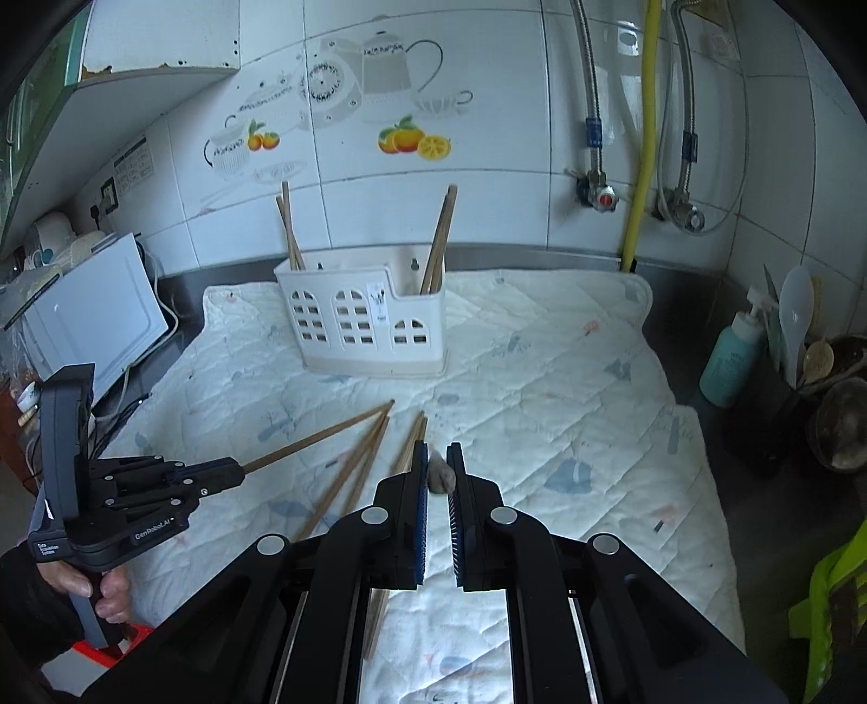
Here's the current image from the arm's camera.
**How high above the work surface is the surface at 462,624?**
0 mm

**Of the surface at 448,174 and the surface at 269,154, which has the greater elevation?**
The surface at 269,154

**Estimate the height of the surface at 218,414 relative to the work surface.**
0 mm

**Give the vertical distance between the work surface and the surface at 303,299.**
104 mm

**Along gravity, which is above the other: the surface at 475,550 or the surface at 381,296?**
The surface at 475,550

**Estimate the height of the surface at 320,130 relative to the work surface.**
304 mm

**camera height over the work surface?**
254 mm

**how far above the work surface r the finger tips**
146 mm

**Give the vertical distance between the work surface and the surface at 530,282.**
67 mm

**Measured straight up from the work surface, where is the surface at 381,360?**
22 mm

